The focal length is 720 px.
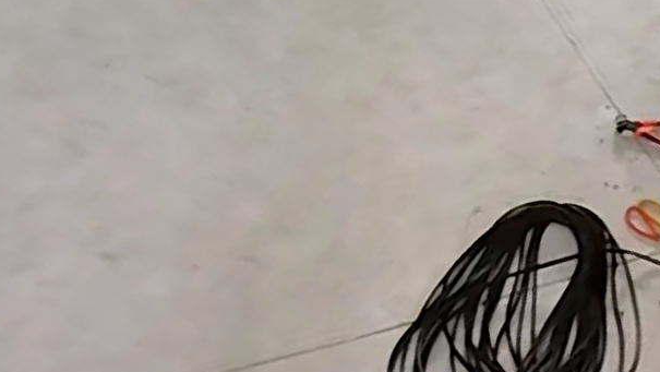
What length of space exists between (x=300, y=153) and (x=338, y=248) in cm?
30.4

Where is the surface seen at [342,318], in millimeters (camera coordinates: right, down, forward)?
(27, 287, 1580)

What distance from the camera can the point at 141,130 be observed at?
1835 millimetres

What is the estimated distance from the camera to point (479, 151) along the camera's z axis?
178.2cm

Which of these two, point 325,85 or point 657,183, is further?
point 325,85

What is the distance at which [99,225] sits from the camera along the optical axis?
1.628 meters

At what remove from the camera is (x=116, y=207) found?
65.69 inches

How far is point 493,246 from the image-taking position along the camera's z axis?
1.664 m

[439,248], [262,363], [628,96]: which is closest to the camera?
[262,363]

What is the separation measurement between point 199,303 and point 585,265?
0.865m

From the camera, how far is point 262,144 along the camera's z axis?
1883mm

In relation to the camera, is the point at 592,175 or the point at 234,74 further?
the point at 234,74

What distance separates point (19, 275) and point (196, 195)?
16.95 inches

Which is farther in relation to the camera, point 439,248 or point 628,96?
point 628,96

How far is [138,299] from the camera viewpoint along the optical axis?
5.137 feet

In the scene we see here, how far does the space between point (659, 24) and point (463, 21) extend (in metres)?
0.563

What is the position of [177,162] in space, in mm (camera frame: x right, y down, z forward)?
(-384, -61, 1819)

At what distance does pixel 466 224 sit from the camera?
1.692 metres

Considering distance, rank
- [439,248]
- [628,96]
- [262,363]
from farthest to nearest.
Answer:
[628,96] > [439,248] > [262,363]

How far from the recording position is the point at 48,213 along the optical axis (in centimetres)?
165.6

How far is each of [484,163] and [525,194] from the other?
0.410 feet

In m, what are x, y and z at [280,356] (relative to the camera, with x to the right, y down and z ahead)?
(-0.102, 0.353, 1.512)

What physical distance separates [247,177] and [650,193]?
38.94 inches
